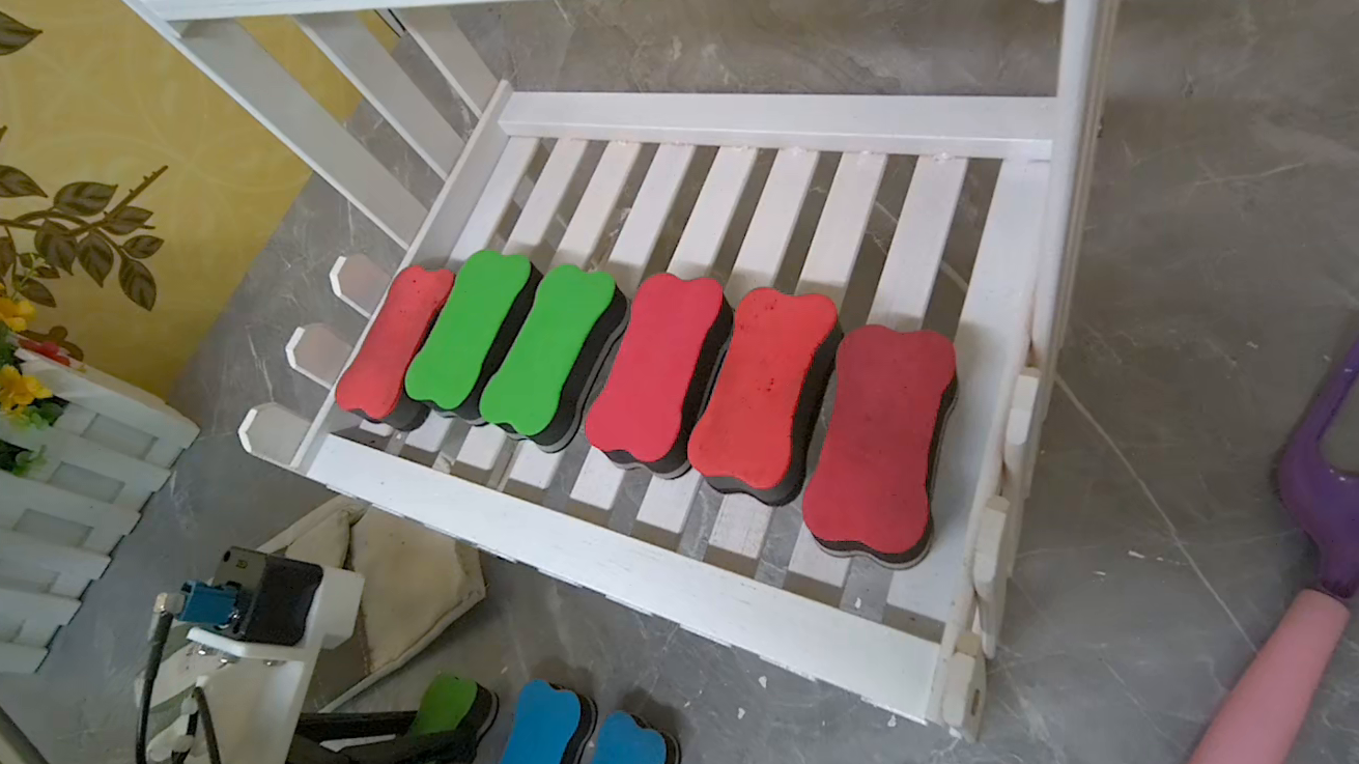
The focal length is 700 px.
Can you estimate how far the green end eraser at (482,315) is from the red eraser at (869,514)? The actual distance between the red eraser at (869,514) and the green end eraser at (482,315) is close to 184 mm.
How wide is the red eraser at (869,514) from the gripper's point of view? The red eraser at (869,514) has a width of 34 mm.
The red eraser at (869,514): how long? The estimated length of the red eraser at (869,514) is 69 mm.
Seen from the camera, which is farther off, the red eraser at (869,514) or the green end eraser at (482,315)? Of the two, the red eraser at (869,514) and the green end eraser at (482,315), the farther is the green end eraser.
What's the span of the green end eraser at (482,315) along its longest direction? The longest visible dimension of the green end eraser at (482,315) is 71 mm.
